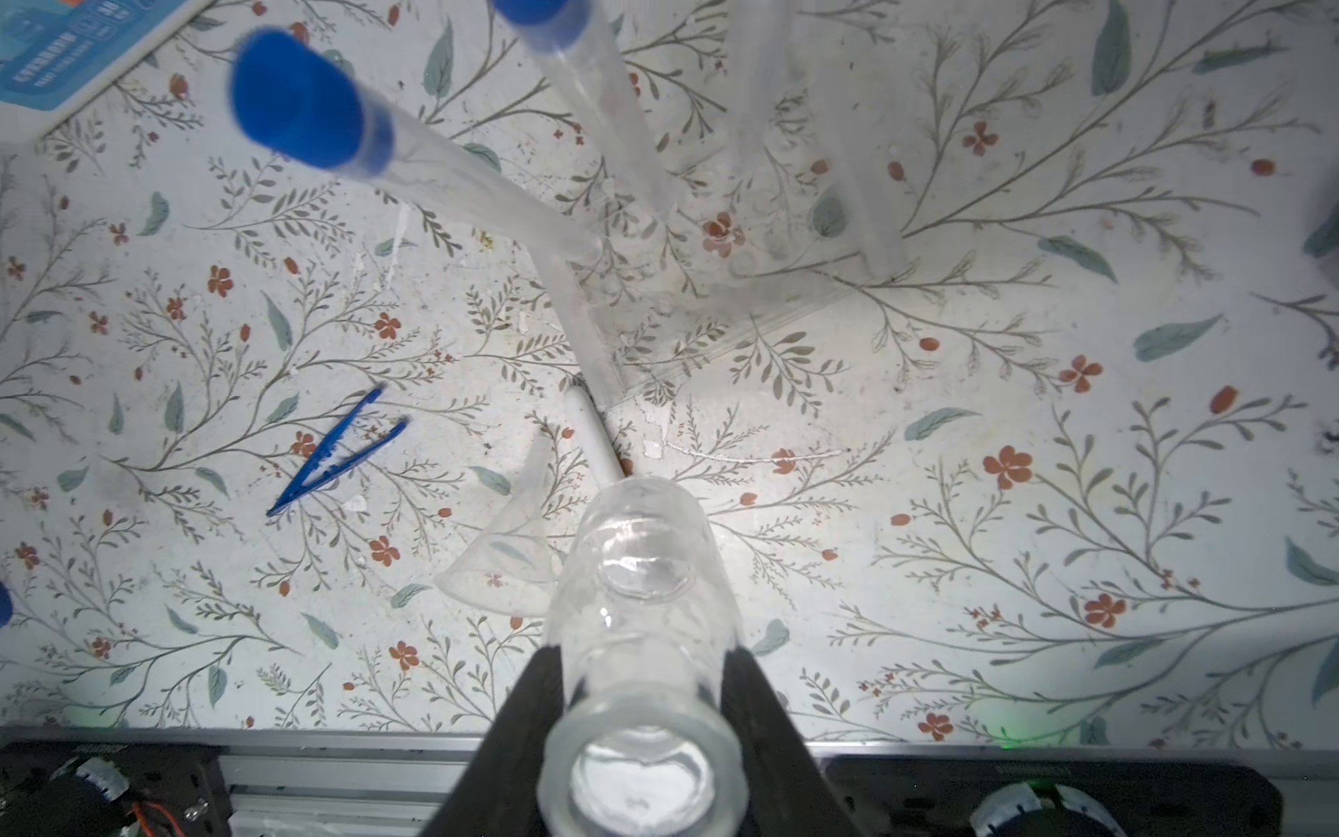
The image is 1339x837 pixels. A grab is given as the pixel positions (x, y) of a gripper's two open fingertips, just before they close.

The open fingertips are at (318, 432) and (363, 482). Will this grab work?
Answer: Yes

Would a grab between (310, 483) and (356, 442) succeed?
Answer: No

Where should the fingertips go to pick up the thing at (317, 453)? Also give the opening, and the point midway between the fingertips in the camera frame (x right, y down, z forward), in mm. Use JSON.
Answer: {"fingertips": [[309, 432], [356, 492]], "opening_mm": 41, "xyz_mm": [-178, 30, 268]}

